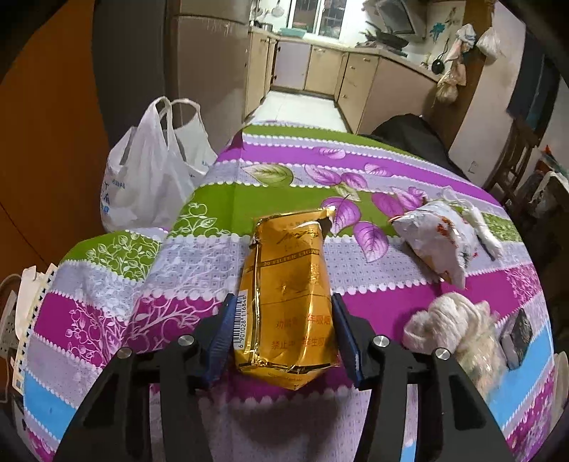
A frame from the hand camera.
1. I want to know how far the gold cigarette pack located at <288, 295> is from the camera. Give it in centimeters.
It's 10.8 centimeters away.
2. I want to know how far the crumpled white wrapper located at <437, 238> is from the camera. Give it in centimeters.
It's 14.3 centimeters away.
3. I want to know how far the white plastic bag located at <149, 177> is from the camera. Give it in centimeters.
It's 38.1 centimeters away.
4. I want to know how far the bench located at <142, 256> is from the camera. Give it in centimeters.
It's 21.5 centimeters away.
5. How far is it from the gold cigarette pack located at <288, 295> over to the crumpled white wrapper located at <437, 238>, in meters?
Approximately 0.128 meters.
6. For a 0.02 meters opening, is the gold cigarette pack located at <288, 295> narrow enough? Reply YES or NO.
NO
